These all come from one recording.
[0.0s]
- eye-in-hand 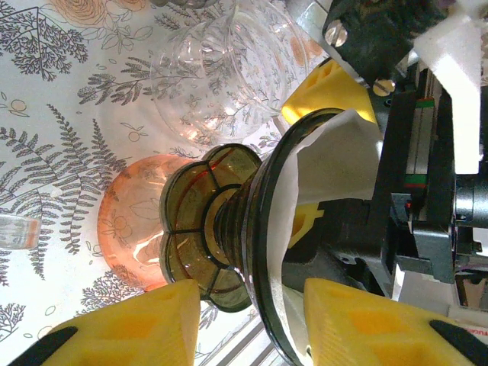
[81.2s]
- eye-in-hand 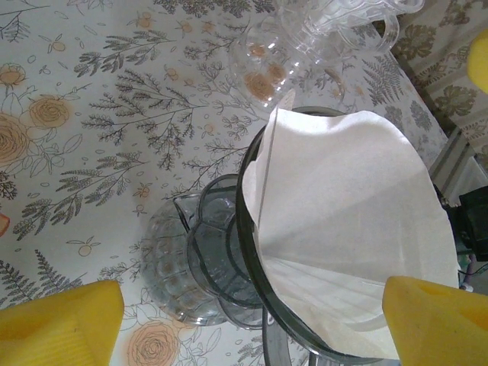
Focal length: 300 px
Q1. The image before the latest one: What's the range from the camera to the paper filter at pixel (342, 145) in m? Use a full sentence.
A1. The distance from the camera to the paper filter at pixel (342, 145) is 0.114 m.

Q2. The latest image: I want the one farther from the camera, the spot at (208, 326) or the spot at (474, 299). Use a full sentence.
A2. Out of the spot at (208, 326) and the spot at (474, 299), the one further from the camera is the spot at (208, 326).

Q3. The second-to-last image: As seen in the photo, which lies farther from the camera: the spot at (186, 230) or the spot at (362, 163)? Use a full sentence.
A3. Of the spot at (186, 230) and the spot at (362, 163), the one sitting further away is the spot at (186, 230).

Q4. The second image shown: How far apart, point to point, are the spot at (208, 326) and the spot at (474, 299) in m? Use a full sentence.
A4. Measured point to point, the spot at (208, 326) and the spot at (474, 299) are 0.219 m apart.

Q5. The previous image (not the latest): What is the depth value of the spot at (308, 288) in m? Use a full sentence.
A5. Seen from the camera, the spot at (308, 288) lies at a depth of 0.087 m.

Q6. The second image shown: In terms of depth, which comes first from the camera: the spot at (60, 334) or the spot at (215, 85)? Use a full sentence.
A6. Of the spot at (60, 334) and the spot at (215, 85), the camera is closer to the spot at (60, 334).

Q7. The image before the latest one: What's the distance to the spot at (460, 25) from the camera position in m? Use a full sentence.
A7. In camera coordinates, the spot at (460, 25) has a depth of 0.074 m.

